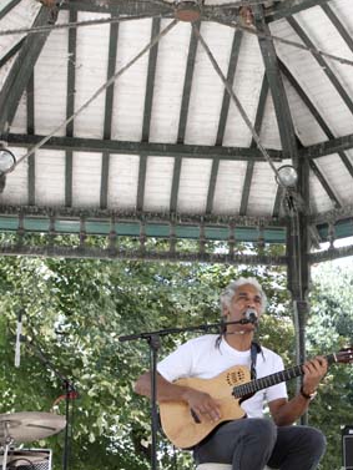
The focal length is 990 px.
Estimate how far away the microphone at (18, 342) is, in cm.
646.5
